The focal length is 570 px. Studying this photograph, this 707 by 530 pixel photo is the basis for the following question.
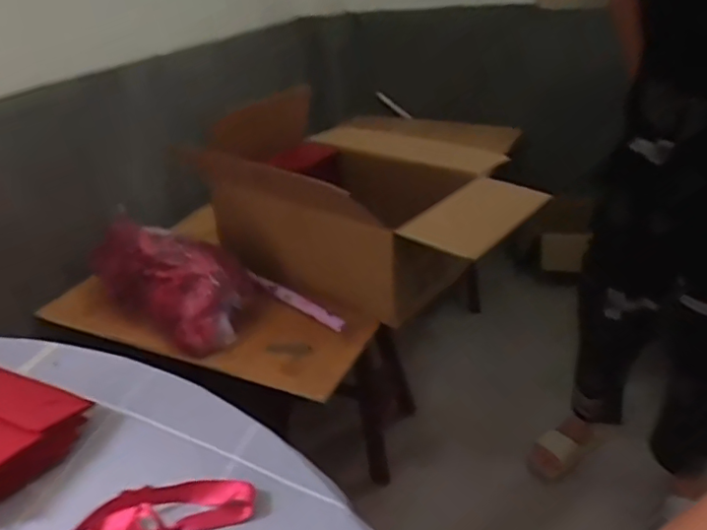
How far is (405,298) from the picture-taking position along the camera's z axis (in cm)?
125.3

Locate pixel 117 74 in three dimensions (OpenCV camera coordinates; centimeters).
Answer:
(-78.9, -63.7, 190.0)

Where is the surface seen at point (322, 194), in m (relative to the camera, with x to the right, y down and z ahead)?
(-0.064, -0.146, 1.180)

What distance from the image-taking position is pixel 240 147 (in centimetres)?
189.7

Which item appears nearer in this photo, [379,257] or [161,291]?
[379,257]

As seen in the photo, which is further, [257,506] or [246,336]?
[246,336]

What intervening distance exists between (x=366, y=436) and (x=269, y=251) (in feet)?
1.869

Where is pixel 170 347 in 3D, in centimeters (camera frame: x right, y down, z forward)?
(-41.9, 18.9, 130.3)

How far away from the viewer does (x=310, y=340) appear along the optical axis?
4.178ft

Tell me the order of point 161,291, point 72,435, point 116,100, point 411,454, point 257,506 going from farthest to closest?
1. point 116,100
2. point 411,454
3. point 161,291
4. point 72,435
5. point 257,506

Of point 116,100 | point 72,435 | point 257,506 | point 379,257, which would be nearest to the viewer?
point 257,506

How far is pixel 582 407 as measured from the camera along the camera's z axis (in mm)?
1582

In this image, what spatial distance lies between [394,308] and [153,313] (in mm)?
614

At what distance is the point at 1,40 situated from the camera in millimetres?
1230

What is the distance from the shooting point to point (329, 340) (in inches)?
49.82

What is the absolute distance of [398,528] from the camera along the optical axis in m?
1.490

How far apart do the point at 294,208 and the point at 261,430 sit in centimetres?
81.5

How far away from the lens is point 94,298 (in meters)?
1.447

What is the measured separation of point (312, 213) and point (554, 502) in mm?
846

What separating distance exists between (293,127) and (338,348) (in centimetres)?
84.5

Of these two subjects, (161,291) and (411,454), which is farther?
(411,454)

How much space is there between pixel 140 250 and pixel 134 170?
79.5cm

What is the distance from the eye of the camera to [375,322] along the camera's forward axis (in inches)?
53.33
